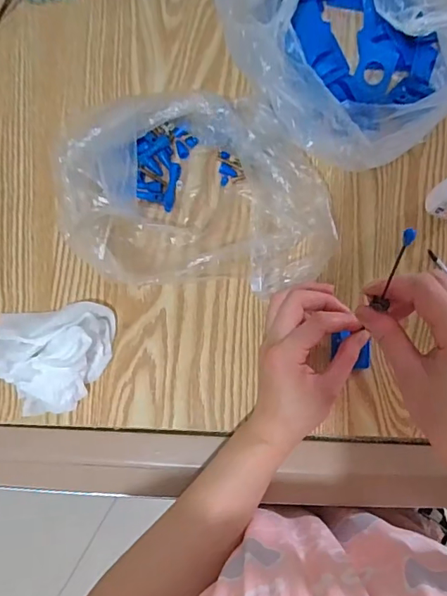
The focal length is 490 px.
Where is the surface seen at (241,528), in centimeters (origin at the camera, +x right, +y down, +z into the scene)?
(1.3, 18.5, 36.3)

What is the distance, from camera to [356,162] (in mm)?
437

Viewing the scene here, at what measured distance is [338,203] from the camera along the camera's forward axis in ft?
1.51

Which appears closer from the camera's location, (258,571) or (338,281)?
(258,571)

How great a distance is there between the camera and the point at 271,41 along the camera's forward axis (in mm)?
421

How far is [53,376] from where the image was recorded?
0.41 metres

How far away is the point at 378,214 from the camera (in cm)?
45.4

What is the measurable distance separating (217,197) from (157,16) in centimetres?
17.4

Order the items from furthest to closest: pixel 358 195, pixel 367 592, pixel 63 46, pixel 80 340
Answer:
pixel 63 46
pixel 358 195
pixel 80 340
pixel 367 592

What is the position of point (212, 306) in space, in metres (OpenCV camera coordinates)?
(-0.008, 0.011, 0.446)

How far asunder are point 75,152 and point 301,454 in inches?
11.91

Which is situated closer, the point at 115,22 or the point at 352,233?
the point at 352,233

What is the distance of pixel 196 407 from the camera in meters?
0.43

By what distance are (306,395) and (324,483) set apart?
123 mm

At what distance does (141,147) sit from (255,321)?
179 mm

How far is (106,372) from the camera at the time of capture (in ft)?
1.44

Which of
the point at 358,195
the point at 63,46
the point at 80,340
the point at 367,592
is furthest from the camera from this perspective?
the point at 63,46

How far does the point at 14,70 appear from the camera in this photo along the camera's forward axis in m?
0.52

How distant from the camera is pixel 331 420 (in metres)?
0.41

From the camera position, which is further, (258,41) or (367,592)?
(258,41)

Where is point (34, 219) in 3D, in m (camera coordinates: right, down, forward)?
(-0.162, -0.062, 0.481)

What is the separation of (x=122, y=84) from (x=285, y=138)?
0.521ft

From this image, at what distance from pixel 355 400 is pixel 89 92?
0.36 metres
